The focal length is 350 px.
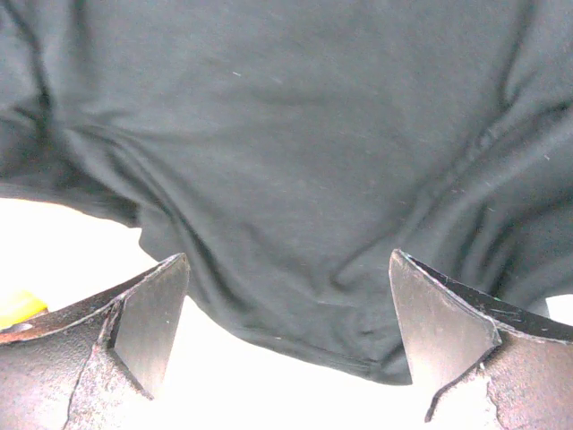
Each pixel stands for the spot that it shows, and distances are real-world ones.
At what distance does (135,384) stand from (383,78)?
19.4 cm

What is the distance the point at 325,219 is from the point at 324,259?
0.031 m

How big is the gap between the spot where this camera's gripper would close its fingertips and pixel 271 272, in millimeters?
139

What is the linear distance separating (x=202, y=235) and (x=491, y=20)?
0.790ft

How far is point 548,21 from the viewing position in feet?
0.542

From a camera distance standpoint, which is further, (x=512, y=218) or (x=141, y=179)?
(x=141, y=179)

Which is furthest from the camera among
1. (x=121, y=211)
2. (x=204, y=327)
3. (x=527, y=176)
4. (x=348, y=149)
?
(x=204, y=327)

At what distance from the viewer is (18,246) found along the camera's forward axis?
1.061ft

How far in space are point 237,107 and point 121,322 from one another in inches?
7.63

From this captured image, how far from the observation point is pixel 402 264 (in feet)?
0.429

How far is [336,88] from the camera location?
219 millimetres

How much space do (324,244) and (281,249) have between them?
37mm

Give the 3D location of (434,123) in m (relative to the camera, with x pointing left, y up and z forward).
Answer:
(-0.083, 0.054, 0.202)

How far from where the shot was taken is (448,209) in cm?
21.3

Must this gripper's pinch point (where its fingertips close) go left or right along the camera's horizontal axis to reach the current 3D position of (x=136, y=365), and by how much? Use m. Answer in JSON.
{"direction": "left", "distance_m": 0.042}

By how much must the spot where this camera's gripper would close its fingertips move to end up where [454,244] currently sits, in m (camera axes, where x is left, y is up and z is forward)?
(-0.103, 0.001, 0.069)

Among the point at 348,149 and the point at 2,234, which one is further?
the point at 2,234

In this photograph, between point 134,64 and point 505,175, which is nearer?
point 505,175

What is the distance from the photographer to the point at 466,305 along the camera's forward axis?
8.7 cm

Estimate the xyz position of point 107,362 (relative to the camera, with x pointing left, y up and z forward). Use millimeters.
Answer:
(44, -35, 83)

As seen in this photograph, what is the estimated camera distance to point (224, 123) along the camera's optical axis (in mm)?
260

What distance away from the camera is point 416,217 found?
0.223 metres

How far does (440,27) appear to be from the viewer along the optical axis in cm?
18.5

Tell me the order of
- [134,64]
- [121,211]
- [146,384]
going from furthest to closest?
1. [121,211]
2. [134,64]
3. [146,384]

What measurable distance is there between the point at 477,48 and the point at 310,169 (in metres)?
0.119

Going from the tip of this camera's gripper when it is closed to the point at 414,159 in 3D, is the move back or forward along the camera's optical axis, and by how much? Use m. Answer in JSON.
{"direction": "forward", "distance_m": 0.064}

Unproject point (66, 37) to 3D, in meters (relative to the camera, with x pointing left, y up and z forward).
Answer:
(0.194, 0.155, 0.300)
